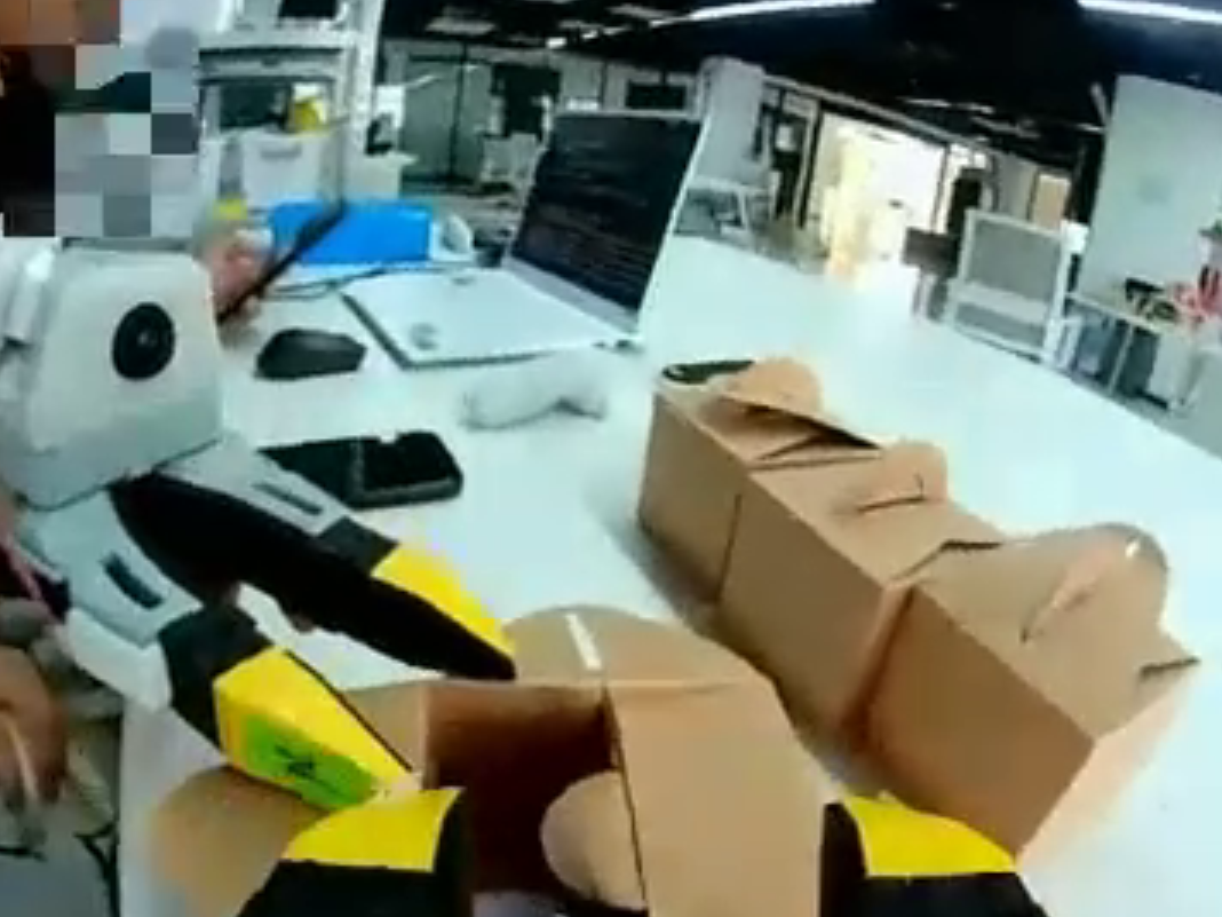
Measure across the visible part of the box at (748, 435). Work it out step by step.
Actual size ≈ 13.0 cm
Edge pixels: (646, 529), (813, 376)
Size in the image = √((813 − 646)² + (529 − 376)²) = 226 px
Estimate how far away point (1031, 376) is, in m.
1.006
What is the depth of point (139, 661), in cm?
12.8
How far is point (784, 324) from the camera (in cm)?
100.0
